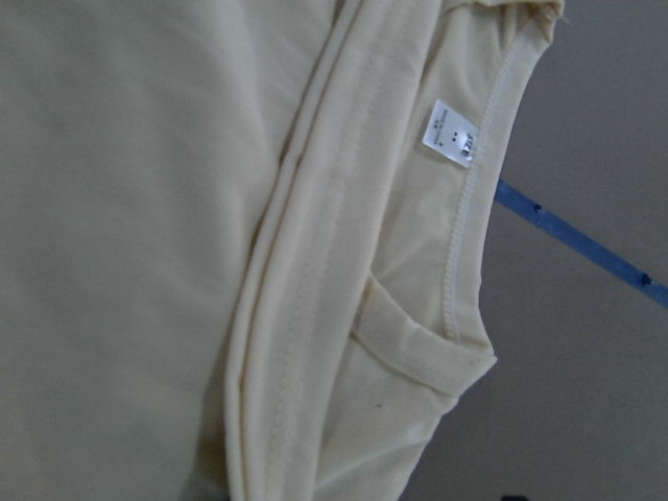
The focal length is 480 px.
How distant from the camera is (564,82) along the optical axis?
238 millimetres

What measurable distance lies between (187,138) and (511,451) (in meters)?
0.171

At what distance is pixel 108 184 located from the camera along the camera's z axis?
0.449 feet

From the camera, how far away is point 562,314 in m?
0.216

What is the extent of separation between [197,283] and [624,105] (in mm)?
238

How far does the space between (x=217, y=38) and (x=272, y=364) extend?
10.7 centimetres

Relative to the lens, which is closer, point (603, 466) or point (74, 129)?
point (74, 129)

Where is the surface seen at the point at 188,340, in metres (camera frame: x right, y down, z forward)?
(-0.042, 0.026, 0.139)

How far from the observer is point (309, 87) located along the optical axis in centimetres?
17.0

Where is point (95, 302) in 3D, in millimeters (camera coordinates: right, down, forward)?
(-65, 15, 132)

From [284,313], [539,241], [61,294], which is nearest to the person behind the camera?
[61,294]

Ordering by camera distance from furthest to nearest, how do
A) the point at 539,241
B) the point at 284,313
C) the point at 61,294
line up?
the point at 539,241 → the point at 284,313 → the point at 61,294

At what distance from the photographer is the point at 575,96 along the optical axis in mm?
240

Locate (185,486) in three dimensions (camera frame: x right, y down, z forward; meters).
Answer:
(-0.042, 0.067, 0.135)

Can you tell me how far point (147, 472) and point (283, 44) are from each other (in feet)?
0.464

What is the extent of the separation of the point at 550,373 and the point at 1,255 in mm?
205

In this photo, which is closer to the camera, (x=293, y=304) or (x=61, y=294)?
(x=61, y=294)

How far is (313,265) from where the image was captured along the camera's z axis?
0.513 feet

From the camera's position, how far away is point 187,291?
140 mm

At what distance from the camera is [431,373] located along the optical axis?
175 mm

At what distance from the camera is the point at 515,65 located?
21.3 cm

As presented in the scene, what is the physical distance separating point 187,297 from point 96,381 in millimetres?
32

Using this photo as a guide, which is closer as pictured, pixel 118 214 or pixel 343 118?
pixel 118 214
